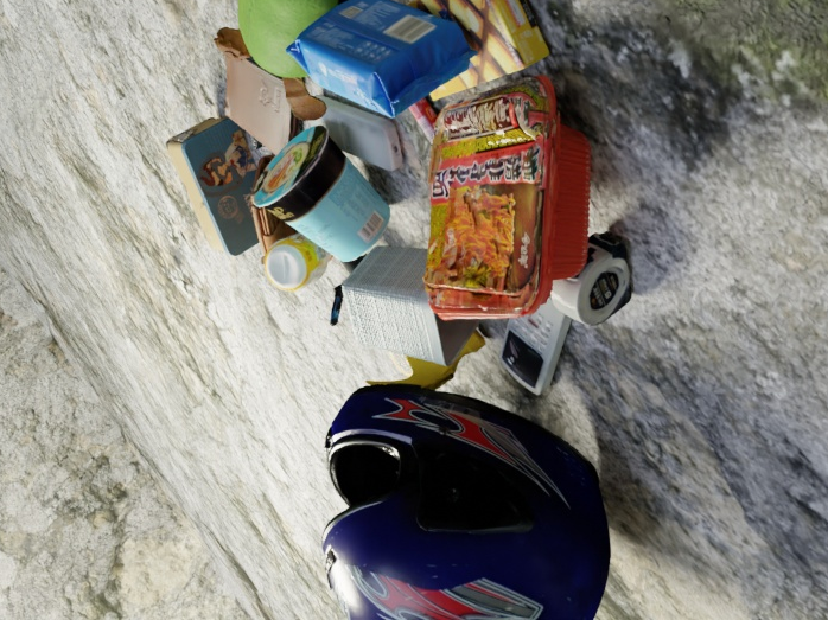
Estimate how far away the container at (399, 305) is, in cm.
109.8
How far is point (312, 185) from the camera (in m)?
1.094
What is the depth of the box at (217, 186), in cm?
141.3
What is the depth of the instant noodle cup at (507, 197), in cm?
88.0
